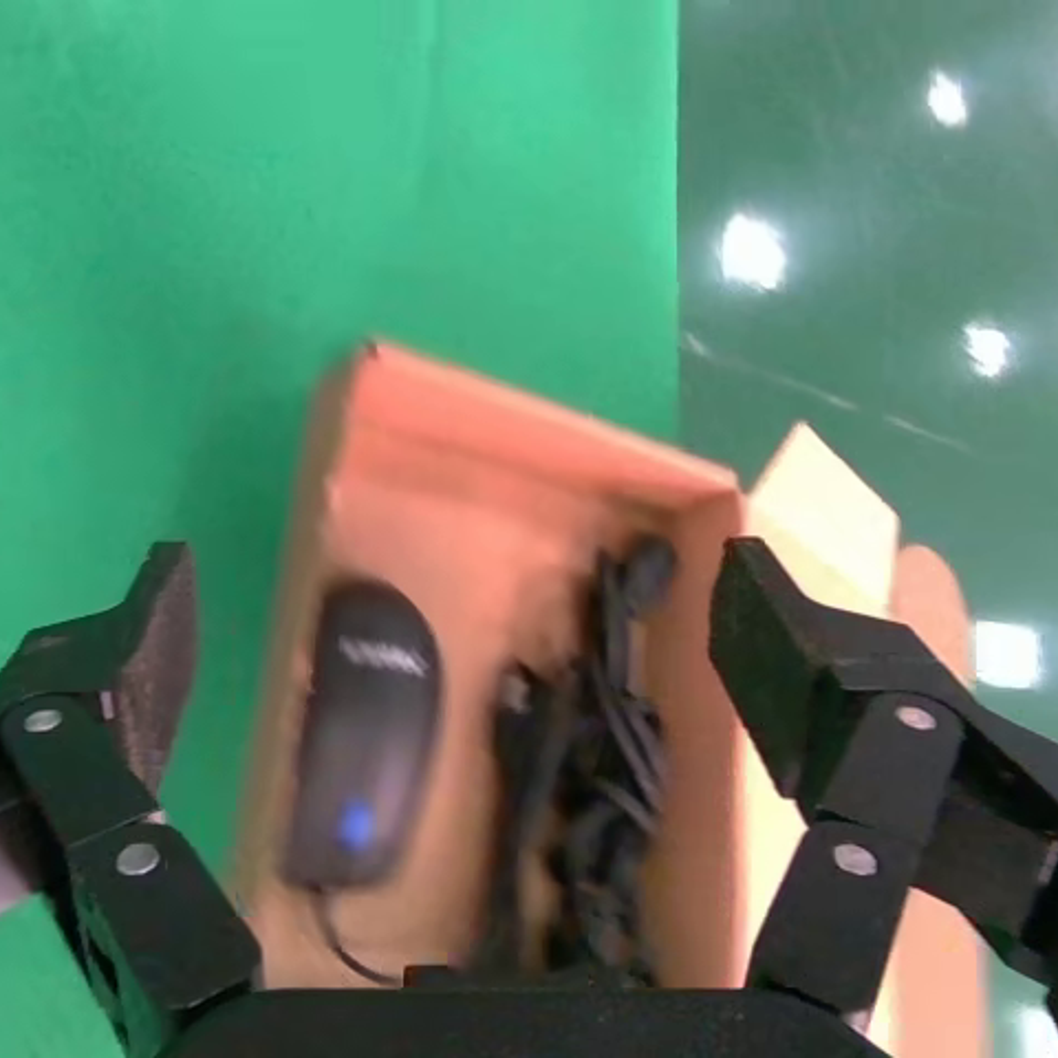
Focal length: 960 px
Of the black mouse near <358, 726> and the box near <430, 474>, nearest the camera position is the black mouse.
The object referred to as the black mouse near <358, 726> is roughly 102 mm long.
